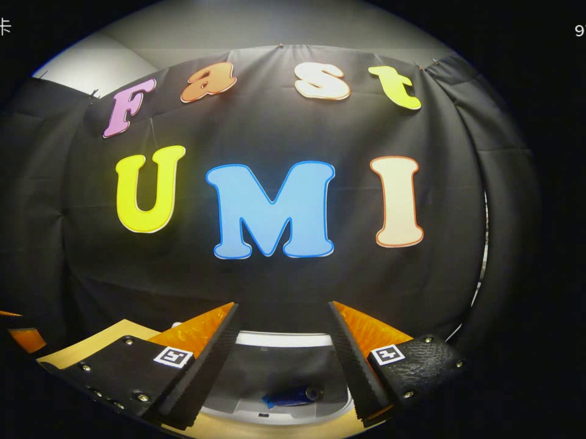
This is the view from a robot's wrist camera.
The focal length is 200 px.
Checking: how far is the point at (185, 271) from my camera right now? A rough figure will do.
The estimated depth of the point at (185, 271) from the camera is 49 cm.

Figure out whether the point at (259, 127) or the point at (355, 355) is nearer the camera.
Comparing how far the point at (355, 355) and the point at (259, 127) are from the camera, the nearer is the point at (355, 355).

Report the depth value at the point at (414, 219). A rough figure will do.
The point at (414, 219) sits 49 cm from the camera.

